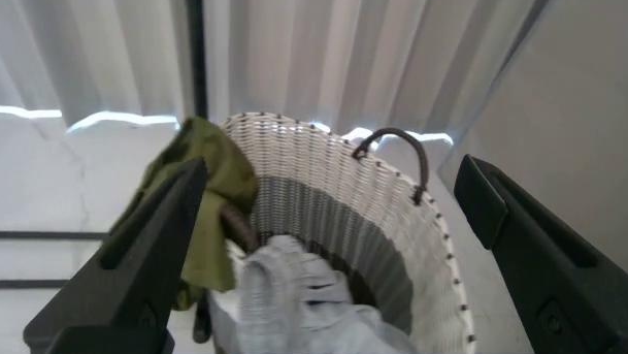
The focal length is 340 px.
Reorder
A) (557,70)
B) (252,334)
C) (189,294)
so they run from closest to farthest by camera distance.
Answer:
(252,334) → (189,294) → (557,70)

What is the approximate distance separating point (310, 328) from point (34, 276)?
814 mm

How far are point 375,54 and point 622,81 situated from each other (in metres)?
0.682

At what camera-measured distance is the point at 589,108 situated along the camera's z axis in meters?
0.846

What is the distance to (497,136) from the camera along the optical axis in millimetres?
1100

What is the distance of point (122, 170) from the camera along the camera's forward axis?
107.4 cm

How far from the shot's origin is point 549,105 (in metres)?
0.947

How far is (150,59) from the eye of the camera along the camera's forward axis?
112.3 cm

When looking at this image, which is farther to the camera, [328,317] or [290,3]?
[290,3]

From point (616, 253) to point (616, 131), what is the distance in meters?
0.280

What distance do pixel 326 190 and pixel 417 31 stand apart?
0.772m

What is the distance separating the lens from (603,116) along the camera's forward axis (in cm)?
81.1

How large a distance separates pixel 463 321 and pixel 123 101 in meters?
1.275

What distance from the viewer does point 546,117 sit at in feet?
3.115

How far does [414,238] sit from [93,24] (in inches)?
45.25

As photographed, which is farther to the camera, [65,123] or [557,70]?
[65,123]

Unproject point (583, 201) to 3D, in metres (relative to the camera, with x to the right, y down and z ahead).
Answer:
(0.666, 0.061, 0.831)

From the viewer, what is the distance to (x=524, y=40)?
3.477 feet

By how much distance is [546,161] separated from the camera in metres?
0.936

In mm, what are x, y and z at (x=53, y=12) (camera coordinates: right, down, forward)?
(-796, -501, 990)

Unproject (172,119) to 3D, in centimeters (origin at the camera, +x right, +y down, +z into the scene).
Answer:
(-54.3, -22.2, 127.1)

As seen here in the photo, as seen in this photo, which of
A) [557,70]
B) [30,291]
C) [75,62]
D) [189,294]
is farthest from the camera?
[75,62]

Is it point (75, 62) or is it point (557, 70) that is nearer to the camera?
point (557, 70)
